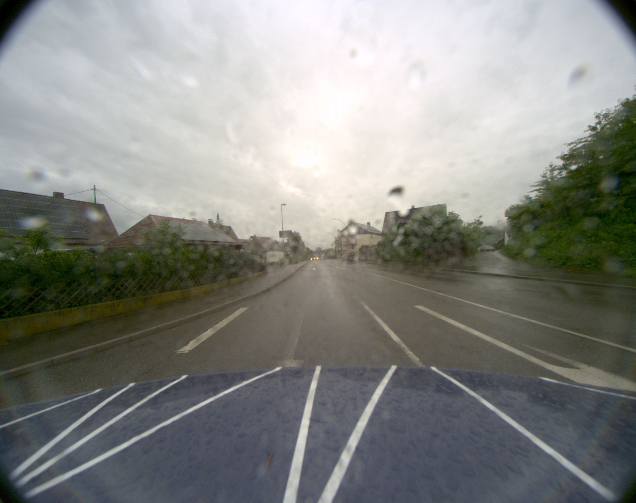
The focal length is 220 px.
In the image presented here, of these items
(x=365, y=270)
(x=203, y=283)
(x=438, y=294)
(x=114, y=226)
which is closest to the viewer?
(x=438, y=294)

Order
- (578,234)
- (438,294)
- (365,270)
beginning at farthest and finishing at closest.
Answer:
(365,270)
(578,234)
(438,294)

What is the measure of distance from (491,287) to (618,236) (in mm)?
7495

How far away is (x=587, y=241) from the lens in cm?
1197

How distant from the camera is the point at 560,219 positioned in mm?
18014

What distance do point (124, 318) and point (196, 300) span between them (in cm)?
228

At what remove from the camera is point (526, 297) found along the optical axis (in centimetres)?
731

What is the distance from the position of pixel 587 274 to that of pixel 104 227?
38314 mm

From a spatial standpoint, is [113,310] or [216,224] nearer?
[113,310]

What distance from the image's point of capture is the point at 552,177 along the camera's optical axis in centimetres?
1688

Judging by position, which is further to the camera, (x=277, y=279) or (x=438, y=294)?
(x=277, y=279)

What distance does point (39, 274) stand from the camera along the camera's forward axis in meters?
4.75

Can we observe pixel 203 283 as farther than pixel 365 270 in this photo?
No

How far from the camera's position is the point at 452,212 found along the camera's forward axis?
2106 centimetres

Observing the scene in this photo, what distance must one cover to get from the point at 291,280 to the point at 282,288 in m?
2.91

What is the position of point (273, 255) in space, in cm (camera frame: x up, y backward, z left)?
(-17, -3677, 748)

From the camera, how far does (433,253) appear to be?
69.7ft

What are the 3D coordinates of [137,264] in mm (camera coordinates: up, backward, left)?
(-312, -6738, 5472)

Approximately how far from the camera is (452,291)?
8.83m

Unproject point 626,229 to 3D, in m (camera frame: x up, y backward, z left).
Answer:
(1.13, -10.22, -14.07)

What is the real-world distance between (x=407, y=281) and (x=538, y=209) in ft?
62.0

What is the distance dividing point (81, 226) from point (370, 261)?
110 ft

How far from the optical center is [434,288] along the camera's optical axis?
9.43 m
